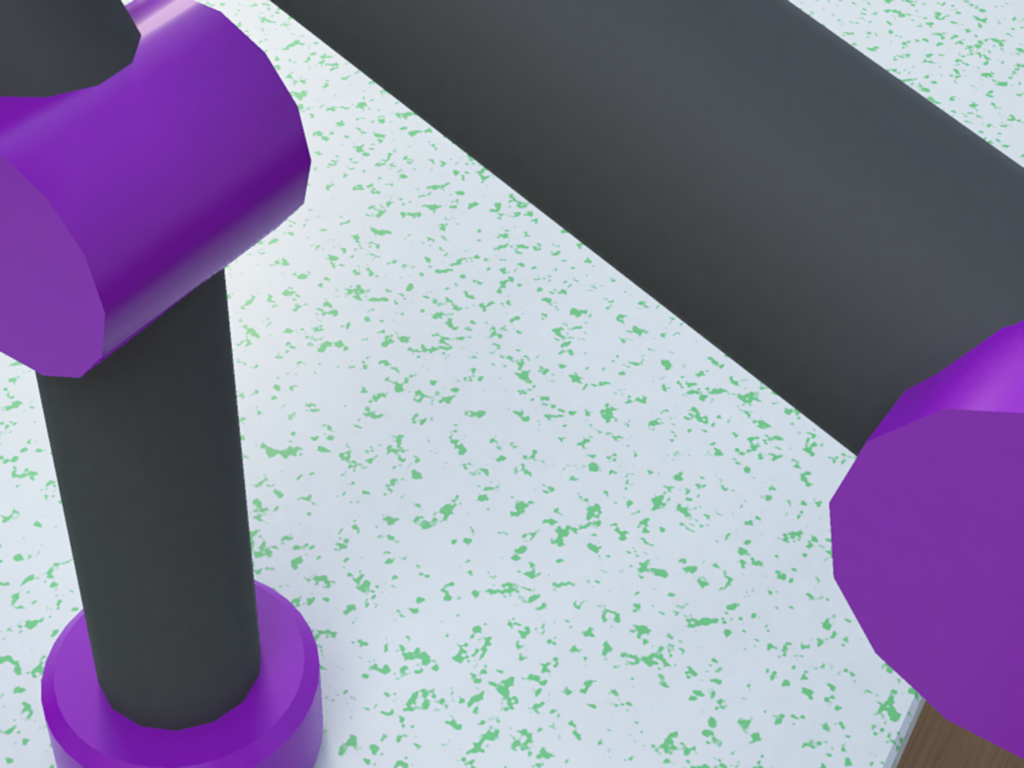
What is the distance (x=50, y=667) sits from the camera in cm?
46.2

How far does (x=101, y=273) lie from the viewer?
320 millimetres

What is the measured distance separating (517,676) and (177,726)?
0.109 m

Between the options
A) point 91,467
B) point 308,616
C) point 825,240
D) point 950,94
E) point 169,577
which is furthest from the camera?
point 950,94

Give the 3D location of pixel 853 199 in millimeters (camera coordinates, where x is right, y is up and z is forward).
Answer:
(43, 23, 213)

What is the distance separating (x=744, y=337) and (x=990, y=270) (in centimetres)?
3.3

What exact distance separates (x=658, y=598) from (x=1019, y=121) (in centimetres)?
32.3

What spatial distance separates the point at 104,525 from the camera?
1.294ft

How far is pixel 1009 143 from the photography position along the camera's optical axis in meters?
0.723

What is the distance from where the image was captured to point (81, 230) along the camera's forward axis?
316mm

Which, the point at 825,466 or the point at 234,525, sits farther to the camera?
the point at 825,466

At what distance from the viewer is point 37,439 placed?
57.2 cm

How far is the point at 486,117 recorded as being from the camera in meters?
0.232

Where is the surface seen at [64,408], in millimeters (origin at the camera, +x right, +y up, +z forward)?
(-98, -5, 373)

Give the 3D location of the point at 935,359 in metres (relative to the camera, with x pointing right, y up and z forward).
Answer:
(0.052, 0.003, 0.210)

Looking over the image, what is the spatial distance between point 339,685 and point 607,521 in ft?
0.350

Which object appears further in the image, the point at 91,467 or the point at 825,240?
the point at 91,467

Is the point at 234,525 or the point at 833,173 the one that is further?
the point at 234,525

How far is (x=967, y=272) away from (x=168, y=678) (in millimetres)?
278

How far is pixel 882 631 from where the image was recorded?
22.4 cm

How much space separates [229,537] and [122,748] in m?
0.072

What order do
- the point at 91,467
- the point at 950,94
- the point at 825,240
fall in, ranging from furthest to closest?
the point at 950,94, the point at 91,467, the point at 825,240

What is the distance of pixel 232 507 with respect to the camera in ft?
1.343
